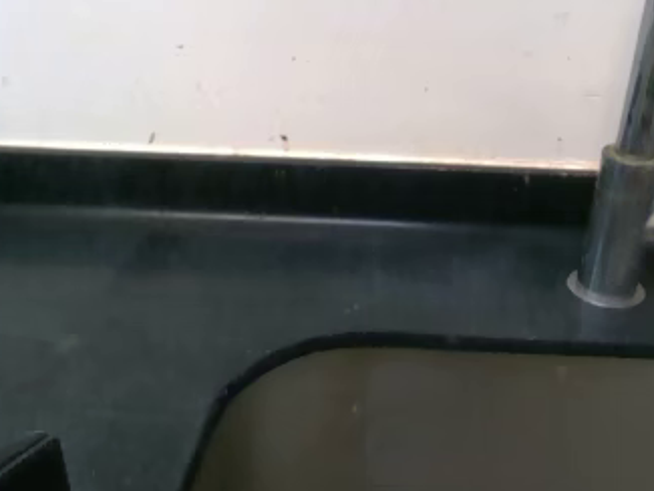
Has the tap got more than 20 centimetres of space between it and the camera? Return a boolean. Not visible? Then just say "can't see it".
true
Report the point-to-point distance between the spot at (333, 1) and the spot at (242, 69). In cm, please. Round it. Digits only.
8
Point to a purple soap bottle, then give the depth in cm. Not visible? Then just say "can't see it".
can't see it
